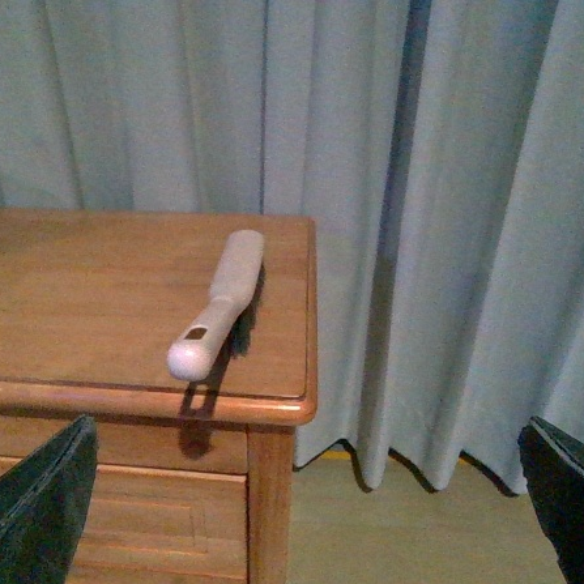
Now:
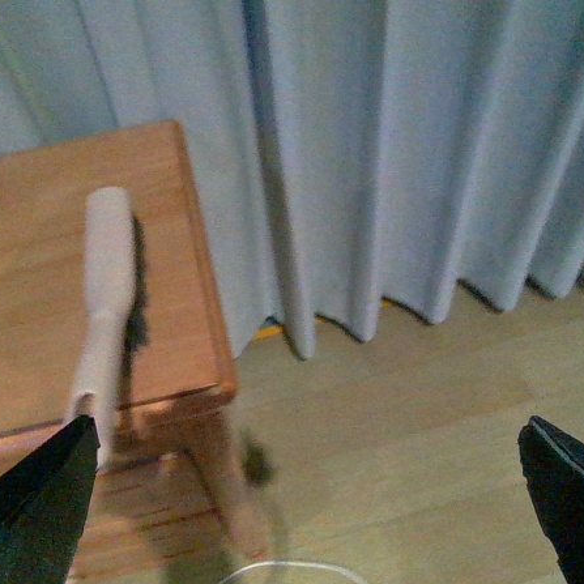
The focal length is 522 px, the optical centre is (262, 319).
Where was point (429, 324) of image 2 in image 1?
[508, 494]
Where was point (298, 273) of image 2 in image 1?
[384, 392]
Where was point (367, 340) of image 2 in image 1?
[438, 489]
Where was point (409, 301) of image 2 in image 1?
[491, 463]
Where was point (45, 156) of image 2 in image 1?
[197, 218]
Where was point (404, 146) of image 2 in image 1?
[513, 292]
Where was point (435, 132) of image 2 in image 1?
[546, 287]
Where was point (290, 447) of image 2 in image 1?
[332, 574]
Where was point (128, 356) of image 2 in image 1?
[228, 354]
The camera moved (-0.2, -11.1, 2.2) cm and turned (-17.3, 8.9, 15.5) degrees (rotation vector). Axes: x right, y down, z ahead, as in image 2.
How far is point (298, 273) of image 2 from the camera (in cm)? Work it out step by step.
Match in image 1: (384, 392)
Lens distortion: small
Corrected for the turn = (384, 392) rotated by (17.3, -8.9, -15.5) degrees = (296, 211)
Disparity in y = 211 − 273 = -62 px
Pixels from centre = 211 − 319 = -108 px
Depth = (focal length × move down − pixels from centre × move ahead) ÷ disparity = (522 × (-11.1) − (-108) × 2.2) ÷ (-62) = (-5794.2 − (-237.6)) ÷ (-62) = -5556.6 ÷ (-62) = 89.6 cm
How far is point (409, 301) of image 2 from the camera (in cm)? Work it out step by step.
Match in image 1: (491, 463)
Lens distortion: small
Corrected for the turn = (491, 463) rotated by (17.3, -8.9, -15.5) degrees = (404, 250)
Disparity in y = 250 − 301 = -51 px
Pixels from centre = 250 − 319 = -69 px
Depth = (focal length × move down − pixels from centre × move ahead) ÷ disparity = (522 × (-11.1) − (-69) × 2.2) ÷ (-51) = (-5794.2 − (-151.8)) ÷ (-51) = -5642.4 ÷ (-51) = 110.6 cm
